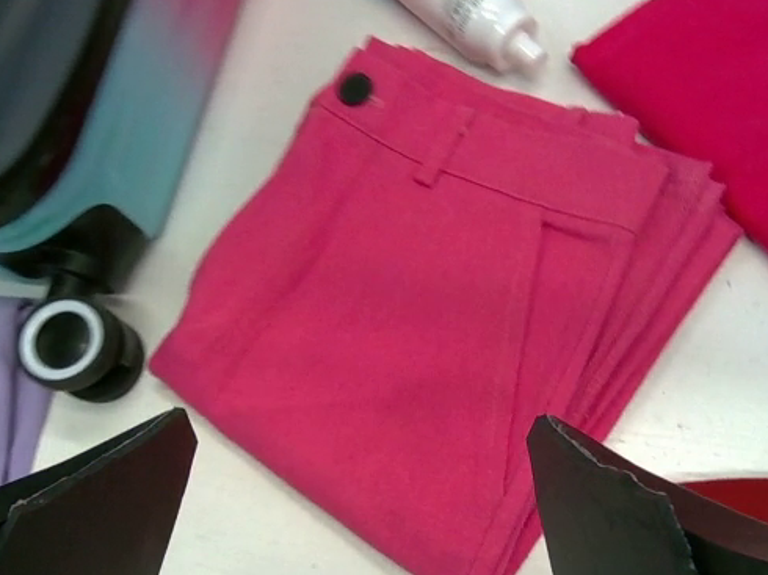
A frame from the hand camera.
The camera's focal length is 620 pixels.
- In a sideways sweep starting at the far left edge of the camera view, does the gripper line up with the luggage wheel after or before its current spot?
- Before.
- Sweeping the luggage wheel away from the bottle @ x=472, y=11 means moving it which way in the image, right or left?
- Left.
- Moving your eyes upward from the bottom of the picture, which do you hit first: the luggage wheel or the bottle @ x=472, y=11?
- The luggage wheel.
- If this photo were rotated 180 degrees, which would then sit nearer the top edge, the bottle @ x=472, y=11 or the luggage wheel?
- The luggage wheel.
